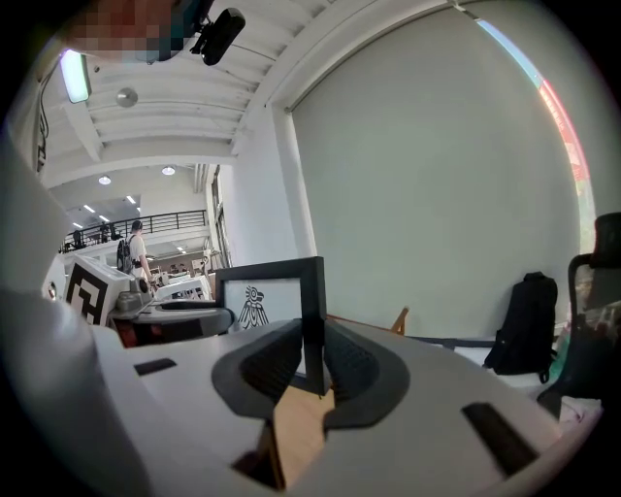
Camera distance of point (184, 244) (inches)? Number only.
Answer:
236.6
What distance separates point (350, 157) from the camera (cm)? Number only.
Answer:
91.7
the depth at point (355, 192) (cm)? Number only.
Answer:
94.6
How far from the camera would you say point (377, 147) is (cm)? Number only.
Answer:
76.8
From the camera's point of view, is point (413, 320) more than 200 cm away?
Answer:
no
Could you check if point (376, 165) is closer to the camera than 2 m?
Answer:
yes
